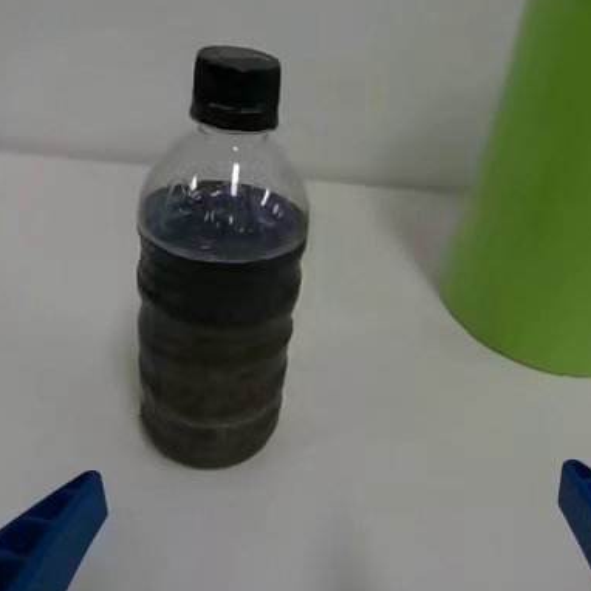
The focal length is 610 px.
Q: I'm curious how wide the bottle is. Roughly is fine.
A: ~0.07 m
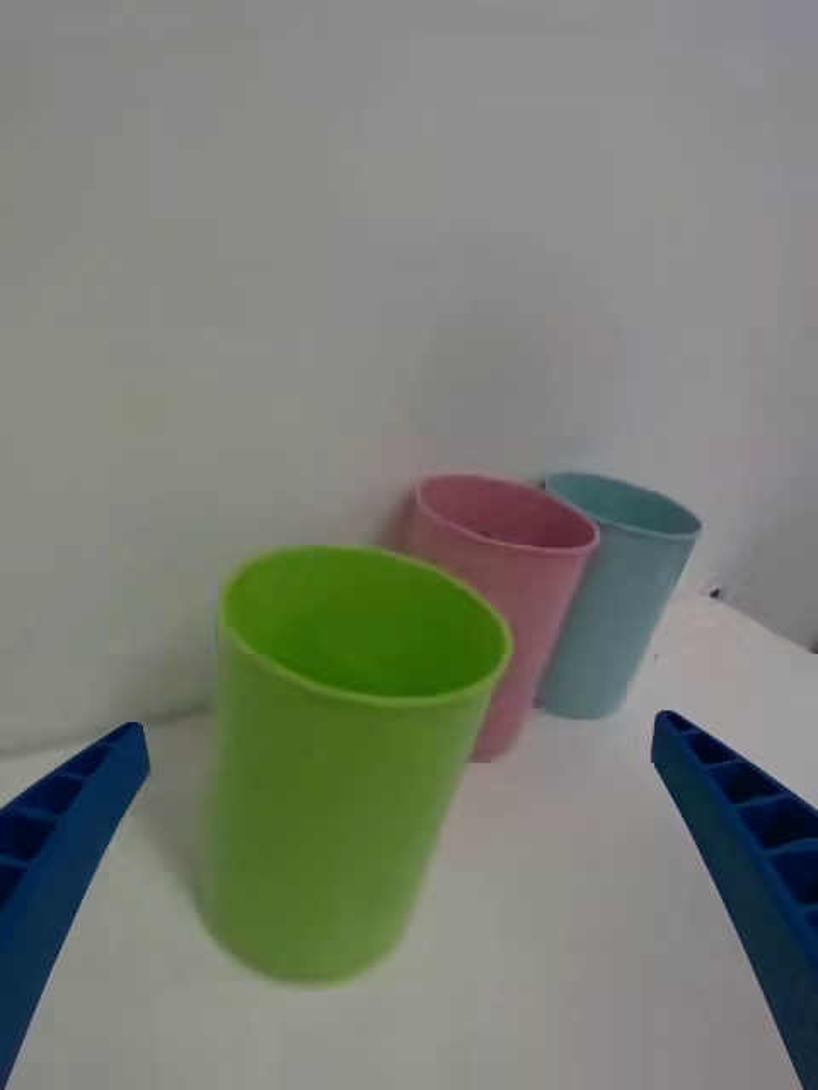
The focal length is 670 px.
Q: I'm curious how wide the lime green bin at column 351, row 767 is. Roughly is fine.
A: ~0.14 m
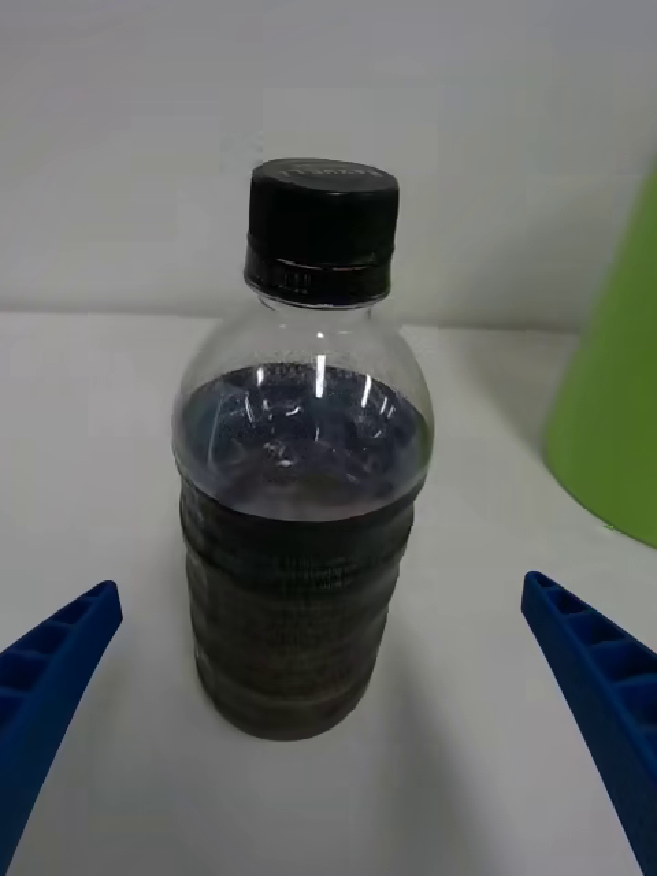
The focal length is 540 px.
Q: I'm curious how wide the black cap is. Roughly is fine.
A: ~0.03 m
